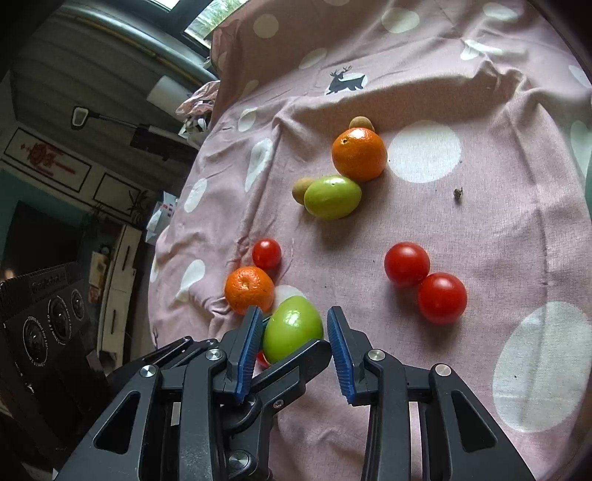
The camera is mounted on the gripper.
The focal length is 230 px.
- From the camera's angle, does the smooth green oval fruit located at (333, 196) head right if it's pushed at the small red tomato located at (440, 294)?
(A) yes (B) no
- A
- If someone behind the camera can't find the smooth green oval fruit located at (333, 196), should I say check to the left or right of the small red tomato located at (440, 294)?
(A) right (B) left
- B
